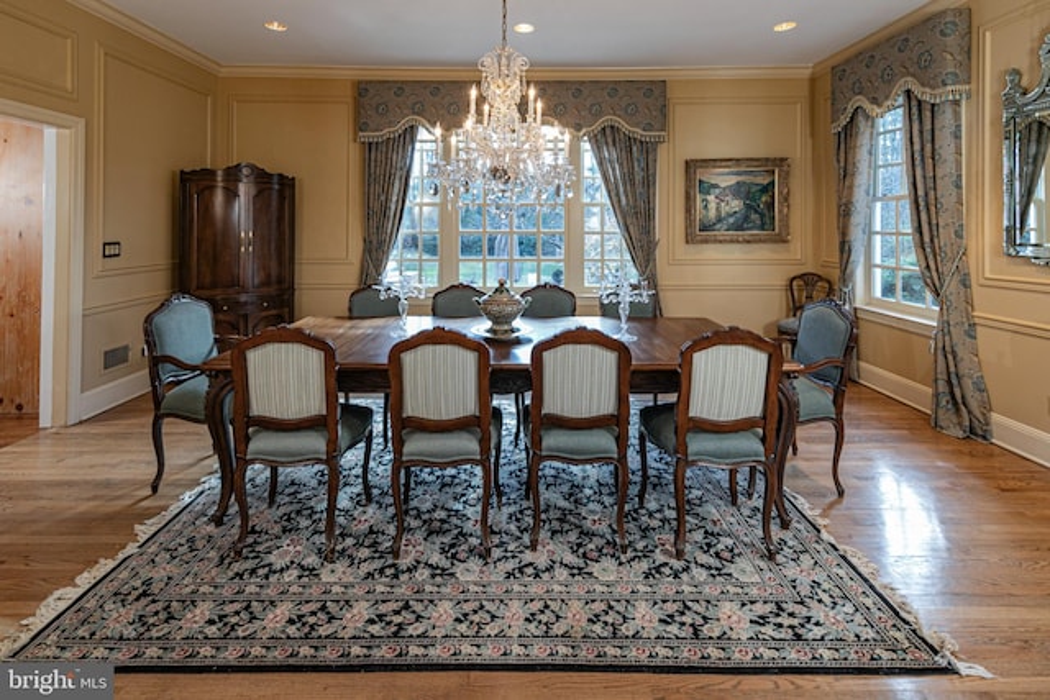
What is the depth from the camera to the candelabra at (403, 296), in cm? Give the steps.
Opposite edges: (377, 286), (408, 324)
Physical size parallel to the image plane ≈ 28.6 cm
Apparent size = √((408 − 377)² + (324 − 286)²) = 49 px
Focal length ≈ 690 px
Distance from the camera = focal length × physical size ÷ apparent size = 690 × 28.6 ÷ 49 = 402.7 cm
